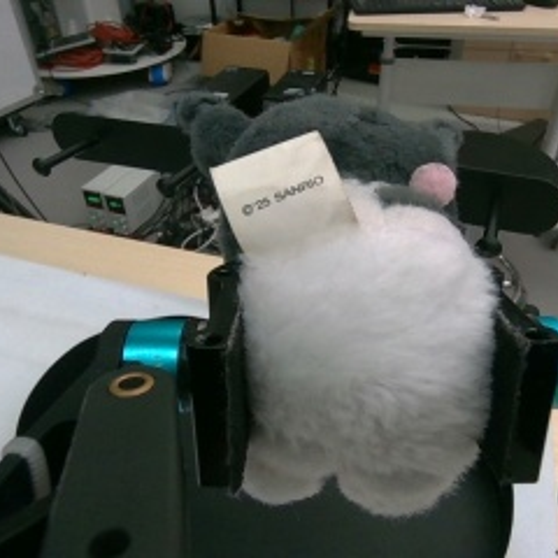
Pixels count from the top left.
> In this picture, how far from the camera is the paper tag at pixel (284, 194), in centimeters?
9.0 centimeters
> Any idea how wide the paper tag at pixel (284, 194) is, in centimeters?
2.1 centimeters
